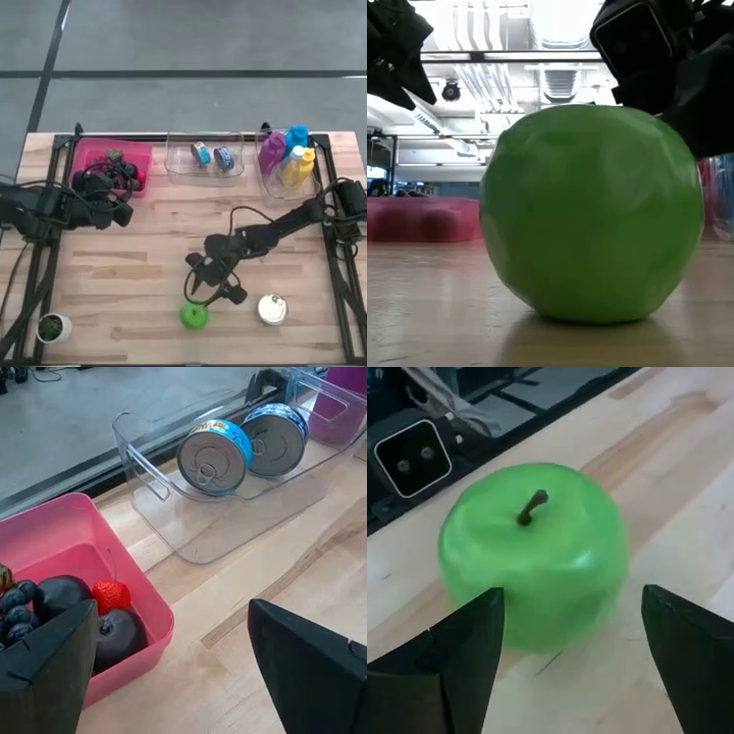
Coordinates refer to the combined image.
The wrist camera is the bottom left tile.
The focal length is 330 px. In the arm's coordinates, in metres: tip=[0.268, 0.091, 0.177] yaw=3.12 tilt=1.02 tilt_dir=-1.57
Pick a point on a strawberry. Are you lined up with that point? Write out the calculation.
Strawberry: at (111, 593)
Spot straight below the gripper: (165, 729)
Offset right in the picture: about -0.045 m
Offset up in the picture: about 0.101 m
Picture right, in the arm's axes = (cos(yaw), sin(yaw)) = (cos(3.12), sin(3.12)) = (-1.000, 0.022)
Picture up, in the arm's axes = (-sin(yaw), cos(yaw)) = (-0.022, -1.000)
Move = offset right * picture right + offset up * picture up = -0.045 * (-1.000, 0.022) + 0.101 * (-0.022, -1.000) = (0.043, -0.102) m
New position = tip + move = (0.268, 0.091) + (0.043, -0.102) = (0.311, -0.011) m
Distance to move = sqrt(0.043^2 + (-0.102)^2) = 0.111 m
Lined up (within 0.02 m)? 0.111 >= 0.02, so no
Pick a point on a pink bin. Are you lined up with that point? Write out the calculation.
Pink bin: at (152, 611)
Spot straight below the gripper: (165, 729)
Offset right in the picture: about -0.010 m
Offset up in the picture: about 0.084 m
Picture right, in the arm's axes = (cos(yaw), sin(yaw)) = (cos(3.12), sin(3.12)) = (-1.000, 0.022)
Picture up, in the arm's axes = (-sin(yaw), cos(yaw)) = (-0.022, -1.000)
Move = offset right * picture right + offset up * picture up = -0.010 * (-1.000, 0.022) + 0.084 * (-0.022, -1.000) = (0.008, -0.084) m
New position = tip + move = (0.268, 0.091) + (0.008, -0.084) = (0.276, 0.007) m
Distance to move = sqrt(0.008^2 + (-0.084)^2) = 0.084 m
Lined up (within 0.02 m)? 0.084 >= 0.02, so no
